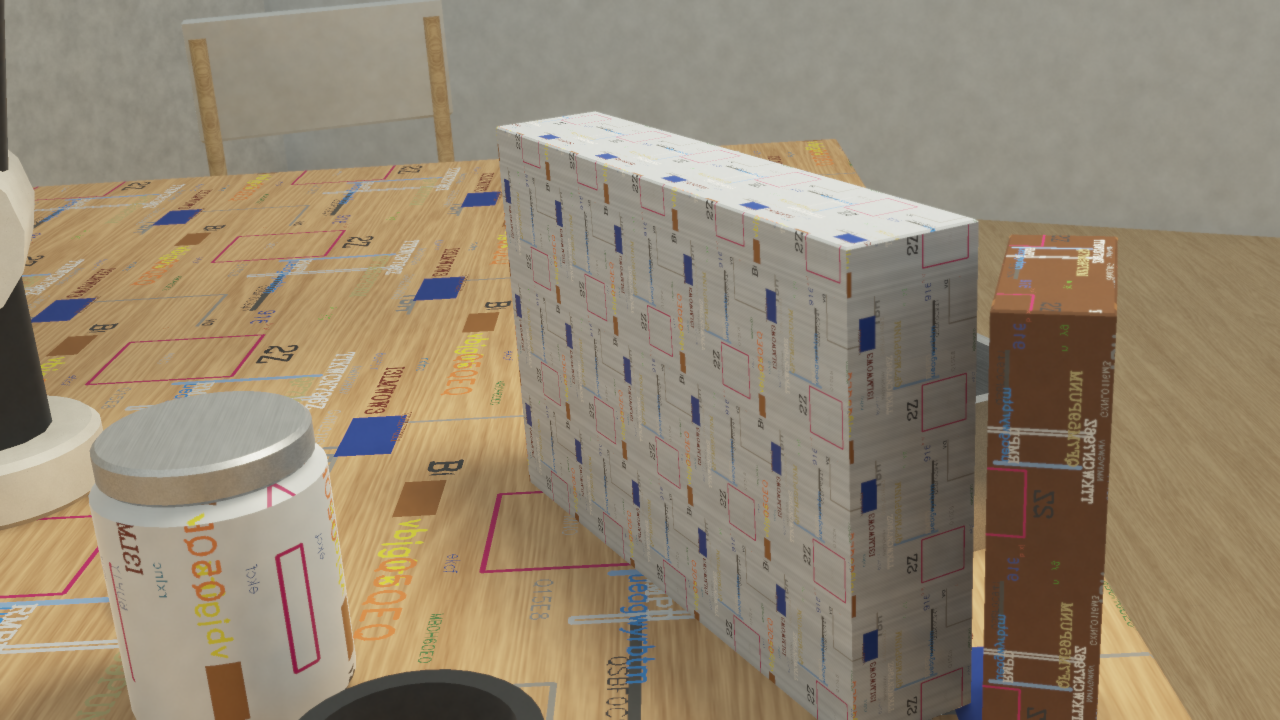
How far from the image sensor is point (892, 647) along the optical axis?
0.530 meters

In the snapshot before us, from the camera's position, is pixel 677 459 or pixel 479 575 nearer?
pixel 677 459

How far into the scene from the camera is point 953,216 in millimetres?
500

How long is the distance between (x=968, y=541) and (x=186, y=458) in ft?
0.937

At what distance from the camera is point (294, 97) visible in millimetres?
2429

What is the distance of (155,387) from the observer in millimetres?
957

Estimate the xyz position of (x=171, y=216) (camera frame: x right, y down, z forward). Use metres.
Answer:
(-0.454, -0.139, 1.422)

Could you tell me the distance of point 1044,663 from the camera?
47.1 cm

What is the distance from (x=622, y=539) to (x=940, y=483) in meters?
0.204

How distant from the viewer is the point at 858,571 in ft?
1.680

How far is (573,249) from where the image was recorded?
663 millimetres

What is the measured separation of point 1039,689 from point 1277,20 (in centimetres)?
361.6

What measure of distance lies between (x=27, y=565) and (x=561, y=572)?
0.268 m

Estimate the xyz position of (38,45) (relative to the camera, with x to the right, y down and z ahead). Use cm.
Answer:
(-175.3, -91.6, 427.6)

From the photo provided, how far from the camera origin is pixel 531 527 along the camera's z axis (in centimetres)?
72.7

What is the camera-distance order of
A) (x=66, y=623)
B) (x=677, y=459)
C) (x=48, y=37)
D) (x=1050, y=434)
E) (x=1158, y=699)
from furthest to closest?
(x=48, y=37) → (x=66, y=623) → (x=677, y=459) → (x=1158, y=699) → (x=1050, y=434)

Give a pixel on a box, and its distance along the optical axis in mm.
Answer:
(756, 400), 544 mm

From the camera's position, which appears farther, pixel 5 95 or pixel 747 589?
pixel 5 95
